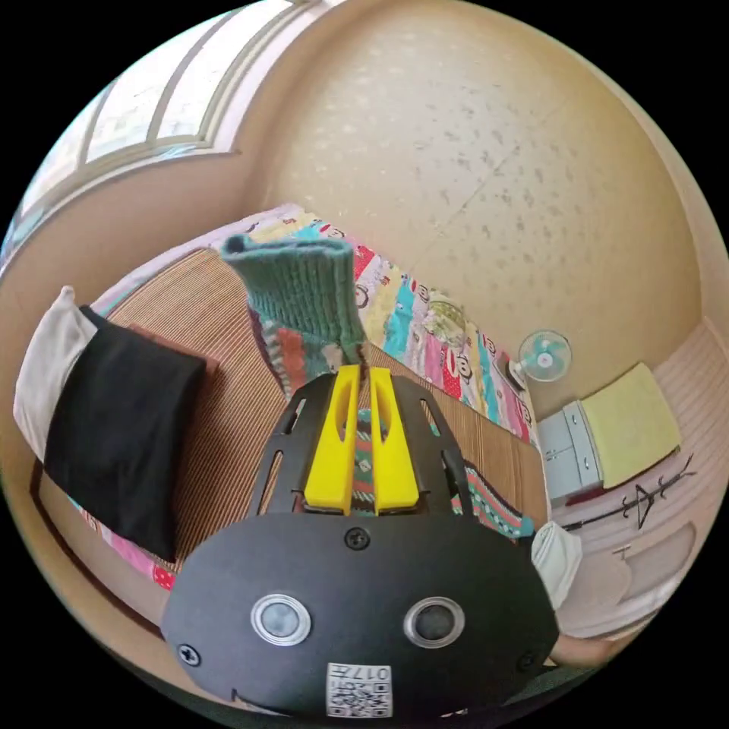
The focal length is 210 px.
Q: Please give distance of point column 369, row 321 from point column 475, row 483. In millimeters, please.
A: 810 mm
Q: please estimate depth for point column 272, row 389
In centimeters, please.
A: 57.4 cm
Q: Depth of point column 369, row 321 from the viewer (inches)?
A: 36.8 in
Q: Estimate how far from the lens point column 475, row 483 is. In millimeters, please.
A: 702 mm
